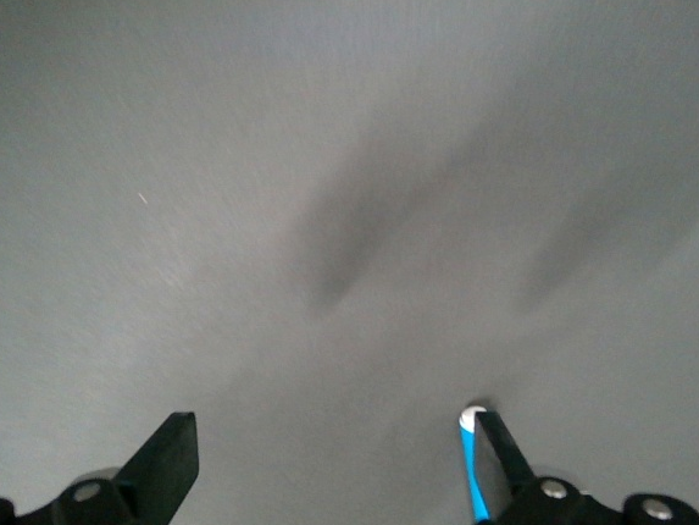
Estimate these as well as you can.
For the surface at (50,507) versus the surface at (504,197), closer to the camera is the surface at (50,507).
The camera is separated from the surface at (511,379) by 22.8 centimetres.
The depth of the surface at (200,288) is 21.6 centimetres.
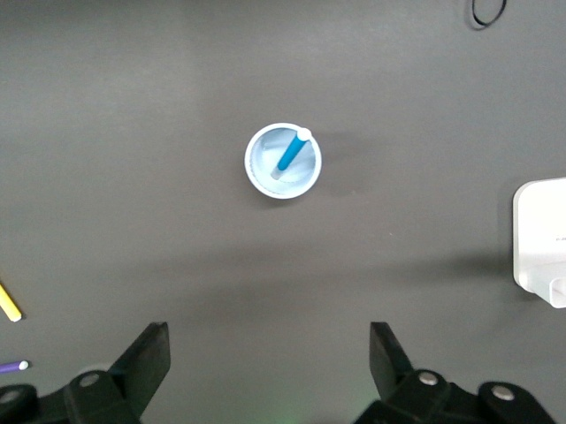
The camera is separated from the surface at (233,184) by 52.0 centimetres.
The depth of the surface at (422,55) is 46.0 centimetres.
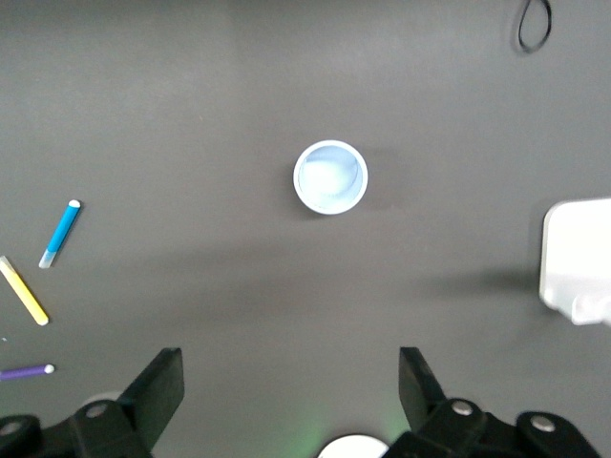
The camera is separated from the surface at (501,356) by 61.8 centimetres.
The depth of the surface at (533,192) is 54.4 centimetres.
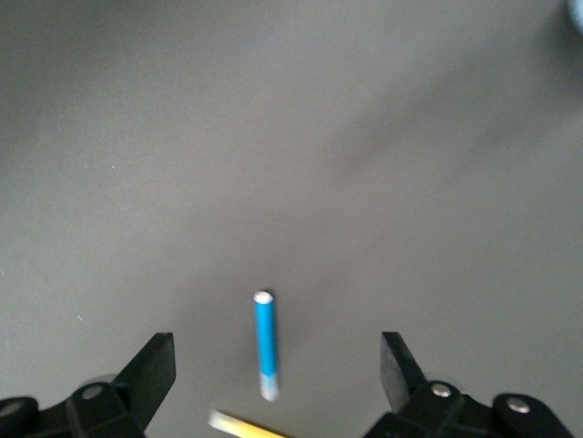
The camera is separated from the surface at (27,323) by 35.1 centimetres.
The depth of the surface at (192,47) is 27.6 centimetres.
